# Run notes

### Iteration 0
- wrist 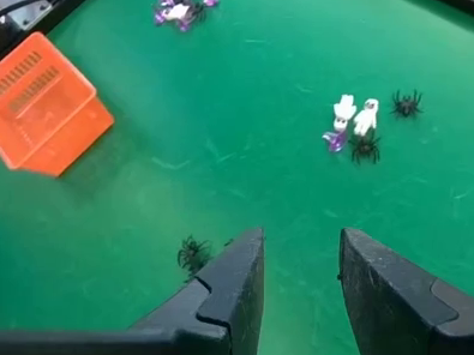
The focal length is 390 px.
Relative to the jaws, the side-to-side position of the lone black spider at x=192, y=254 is 0.083 metres to the left.

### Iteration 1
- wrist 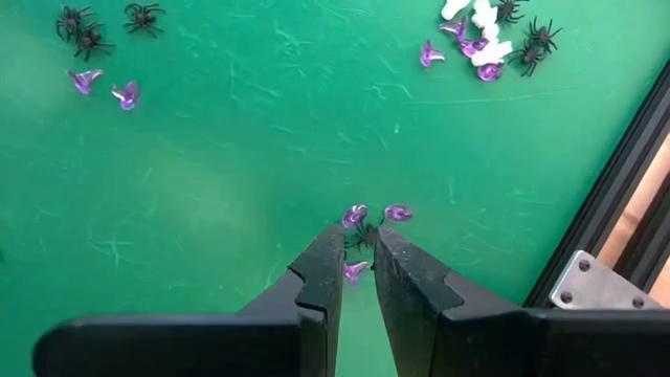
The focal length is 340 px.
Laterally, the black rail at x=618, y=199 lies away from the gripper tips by 0.238 metres to the right.
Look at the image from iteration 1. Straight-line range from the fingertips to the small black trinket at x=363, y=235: 0.178 metres.
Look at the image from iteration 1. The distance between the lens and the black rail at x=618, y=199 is 0.293 metres.
